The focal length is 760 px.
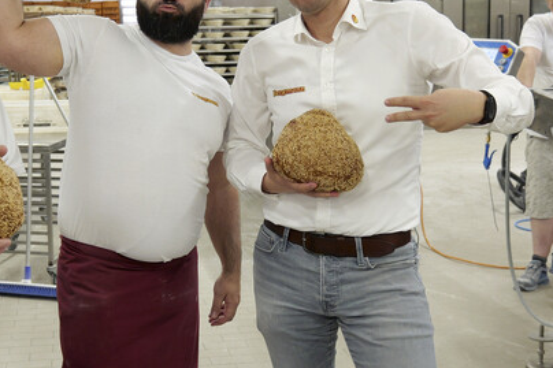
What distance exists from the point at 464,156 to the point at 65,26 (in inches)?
324

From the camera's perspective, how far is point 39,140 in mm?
4660

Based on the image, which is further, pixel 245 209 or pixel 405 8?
pixel 245 209

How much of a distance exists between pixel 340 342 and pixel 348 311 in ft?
7.66

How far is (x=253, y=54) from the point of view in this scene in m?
2.01

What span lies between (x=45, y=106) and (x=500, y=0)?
10.1 m

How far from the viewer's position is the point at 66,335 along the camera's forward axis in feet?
6.12

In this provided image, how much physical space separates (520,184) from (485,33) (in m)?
8.93

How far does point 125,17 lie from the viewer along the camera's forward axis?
13622 millimetres

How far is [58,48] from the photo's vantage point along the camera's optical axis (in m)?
1.73

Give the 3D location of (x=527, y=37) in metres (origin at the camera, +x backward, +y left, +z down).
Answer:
(-4.74, -1.49, -0.89)

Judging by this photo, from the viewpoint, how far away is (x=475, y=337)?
4168mm

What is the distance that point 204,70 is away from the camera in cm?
198

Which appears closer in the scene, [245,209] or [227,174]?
[227,174]

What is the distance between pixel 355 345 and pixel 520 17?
12.8m

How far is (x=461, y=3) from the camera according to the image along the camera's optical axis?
13.5m

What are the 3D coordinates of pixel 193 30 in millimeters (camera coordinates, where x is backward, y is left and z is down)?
(-1898, 211, -390)

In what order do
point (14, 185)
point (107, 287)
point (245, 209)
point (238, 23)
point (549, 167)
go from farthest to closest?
point (238, 23), point (245, 209), point (549, 167), point (107, 287), point (14, 185)

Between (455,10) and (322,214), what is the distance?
12.4 meters

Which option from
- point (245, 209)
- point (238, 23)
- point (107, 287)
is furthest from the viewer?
point (238, 23)

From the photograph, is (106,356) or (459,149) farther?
(459,149)

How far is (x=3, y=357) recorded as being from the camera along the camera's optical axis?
370cm

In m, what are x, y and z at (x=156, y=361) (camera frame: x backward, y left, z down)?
(-1.92, 0.30, 0.44)
